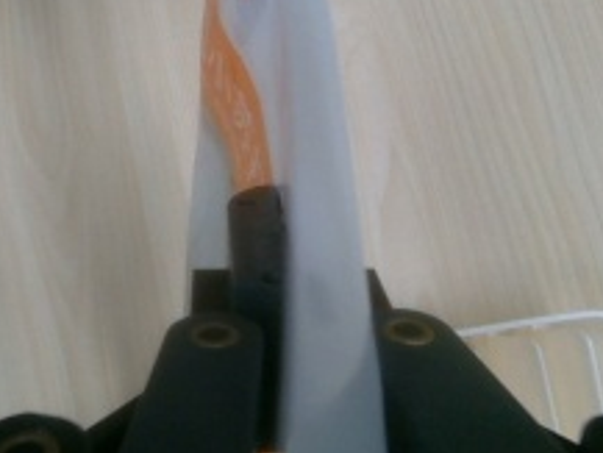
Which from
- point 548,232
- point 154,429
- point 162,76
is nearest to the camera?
point 154,429

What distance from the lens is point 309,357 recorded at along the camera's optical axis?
0.078 metres

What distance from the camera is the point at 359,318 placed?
0.081m

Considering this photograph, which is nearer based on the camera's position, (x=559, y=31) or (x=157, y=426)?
(x=157, y=426)

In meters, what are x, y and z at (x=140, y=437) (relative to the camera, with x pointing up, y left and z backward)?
(-0.021, 0.016, -0.059)

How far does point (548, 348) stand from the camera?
30.0cm

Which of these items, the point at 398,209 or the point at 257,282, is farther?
the point at 398,209

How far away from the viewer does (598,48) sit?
39.1 cm

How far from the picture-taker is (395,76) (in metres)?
0.367

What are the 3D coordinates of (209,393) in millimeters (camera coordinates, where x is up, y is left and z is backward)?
(-18, 10, -66)

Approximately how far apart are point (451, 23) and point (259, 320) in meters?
0.336

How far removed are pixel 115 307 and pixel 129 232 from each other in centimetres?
4.2

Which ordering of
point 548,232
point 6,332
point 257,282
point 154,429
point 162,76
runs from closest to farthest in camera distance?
point 154,429 → point 257,282 → point 6,332 → point 162,76 → point 548,232

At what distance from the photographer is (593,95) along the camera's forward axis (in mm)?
387

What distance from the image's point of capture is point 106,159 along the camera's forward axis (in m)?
0.332

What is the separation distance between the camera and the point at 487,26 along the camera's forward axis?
380 mm

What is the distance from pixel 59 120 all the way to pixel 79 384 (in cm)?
14.8

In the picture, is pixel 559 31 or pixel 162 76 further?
pixel 559 31

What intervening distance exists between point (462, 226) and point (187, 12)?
20.5 centimetres

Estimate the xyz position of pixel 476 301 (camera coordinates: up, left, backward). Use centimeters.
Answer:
(-4.2, -9.7, -35.9)

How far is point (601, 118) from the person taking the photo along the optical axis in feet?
1.266

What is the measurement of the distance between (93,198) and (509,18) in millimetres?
275

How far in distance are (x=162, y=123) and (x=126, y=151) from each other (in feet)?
0.087
